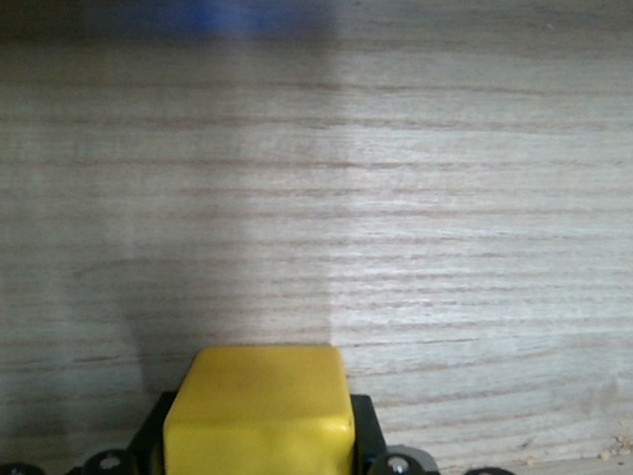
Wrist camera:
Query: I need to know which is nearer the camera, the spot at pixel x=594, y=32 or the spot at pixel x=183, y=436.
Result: spot at pixel x=183, y=436
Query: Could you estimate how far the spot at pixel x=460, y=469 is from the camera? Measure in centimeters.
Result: 19.1
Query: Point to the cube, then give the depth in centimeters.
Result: x=262, y=448, 12.4 cm
